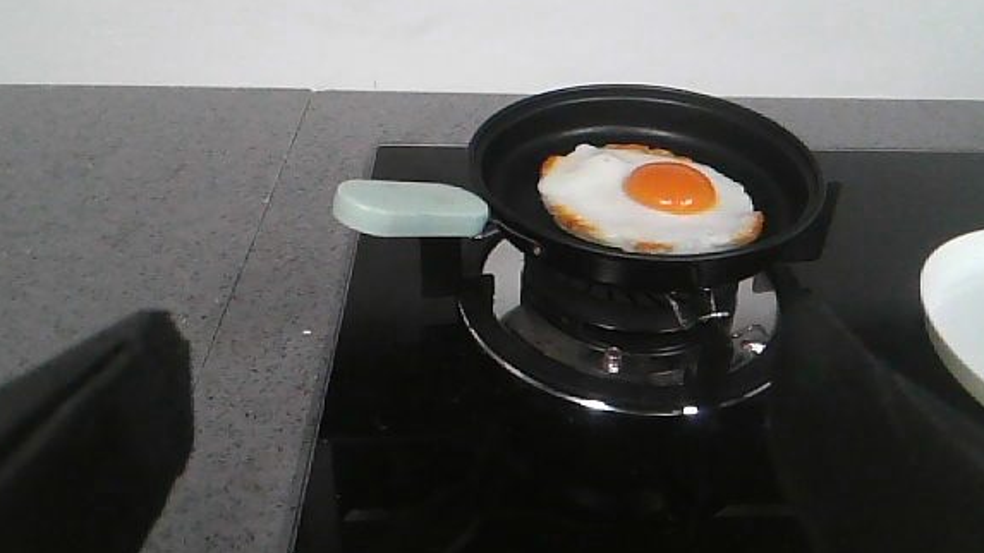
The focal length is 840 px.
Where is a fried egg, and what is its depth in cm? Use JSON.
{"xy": [627, 196], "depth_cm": 39.6}
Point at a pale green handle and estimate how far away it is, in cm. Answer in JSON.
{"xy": [375, 206], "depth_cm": 26.3}
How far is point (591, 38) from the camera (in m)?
0.66
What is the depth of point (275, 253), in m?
0.48
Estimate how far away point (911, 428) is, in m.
0.08
